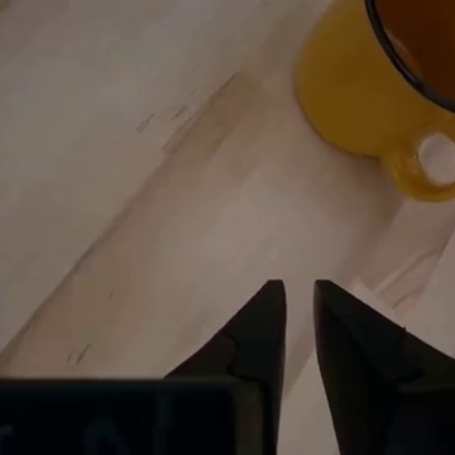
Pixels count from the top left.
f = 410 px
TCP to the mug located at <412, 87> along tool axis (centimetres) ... 9.7
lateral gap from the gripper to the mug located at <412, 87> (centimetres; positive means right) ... +5.6
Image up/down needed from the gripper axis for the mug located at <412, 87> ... up
